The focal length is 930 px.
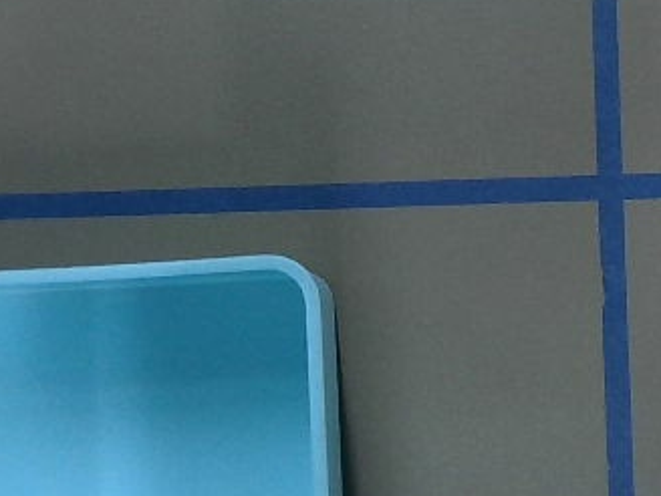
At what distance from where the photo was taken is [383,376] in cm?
37.8

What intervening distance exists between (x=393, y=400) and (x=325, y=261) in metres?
0.062

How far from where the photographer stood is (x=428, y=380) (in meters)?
0.375

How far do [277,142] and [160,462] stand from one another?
136 millimetres

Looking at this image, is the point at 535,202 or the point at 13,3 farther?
the point at 13,3

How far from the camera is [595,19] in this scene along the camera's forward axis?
14.30 inches

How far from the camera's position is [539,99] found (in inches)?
14.45

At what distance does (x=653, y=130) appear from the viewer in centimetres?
36.1

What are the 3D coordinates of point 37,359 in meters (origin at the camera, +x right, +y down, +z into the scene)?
(-0.117, 0.044, 0.394)

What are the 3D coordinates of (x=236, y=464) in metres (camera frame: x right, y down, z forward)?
(-0.036, 0.086, 0.383)

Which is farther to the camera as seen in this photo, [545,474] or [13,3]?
[13,3]

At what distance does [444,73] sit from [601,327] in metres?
0.121

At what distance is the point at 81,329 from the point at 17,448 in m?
0.054

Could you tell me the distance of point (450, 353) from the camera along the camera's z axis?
1.227 ft

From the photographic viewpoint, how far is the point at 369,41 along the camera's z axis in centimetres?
37.5

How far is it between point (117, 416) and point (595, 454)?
0.192 m

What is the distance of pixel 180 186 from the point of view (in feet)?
1.268

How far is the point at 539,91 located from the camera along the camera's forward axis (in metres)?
0.367

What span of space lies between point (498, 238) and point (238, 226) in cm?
10.5

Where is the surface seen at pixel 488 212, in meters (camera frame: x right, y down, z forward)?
(0.064, -0.014, 0.371)
